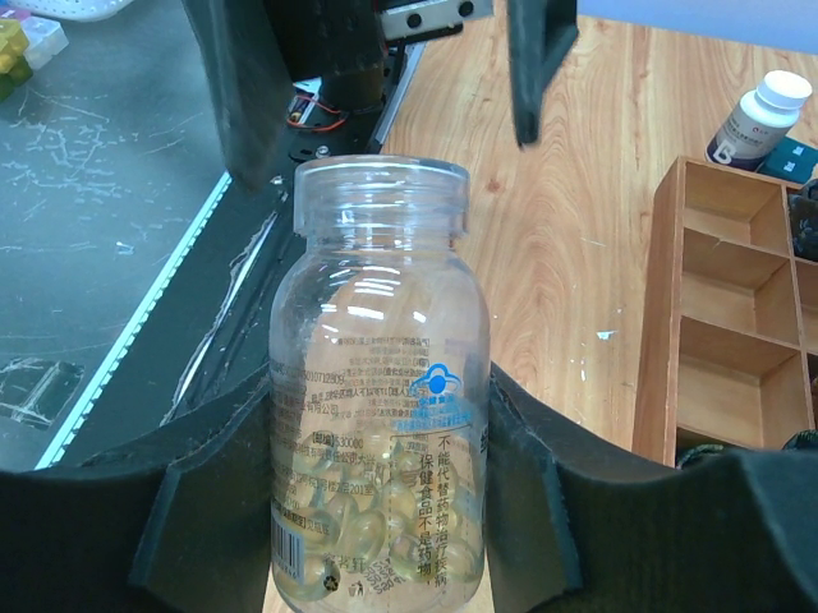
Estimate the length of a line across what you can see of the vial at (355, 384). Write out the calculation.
Real size ≈ 4.4 cm
Edges: (272, 384), (487, 384)
Size in pixels = 487 - 272 = 215 px
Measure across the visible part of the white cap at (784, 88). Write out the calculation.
Real size ≈ 3.5 cm
Edges: (776, 107), (793, 72)
Size in pixels = √((793 - 776)² + (107 - 72)²) = 39 px
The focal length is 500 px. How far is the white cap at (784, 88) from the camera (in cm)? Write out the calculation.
Depth = focal length · real size / size in pixels = 500 · 3.5 / 39 = 44.9 cm
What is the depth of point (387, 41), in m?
0.194
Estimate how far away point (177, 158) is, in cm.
46.2
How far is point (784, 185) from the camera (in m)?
0.416
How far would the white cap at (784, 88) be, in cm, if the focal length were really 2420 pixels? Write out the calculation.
Depth = focal length · real size / size in pixels = 2420 · 3.5 / 39 = 217.2 cm
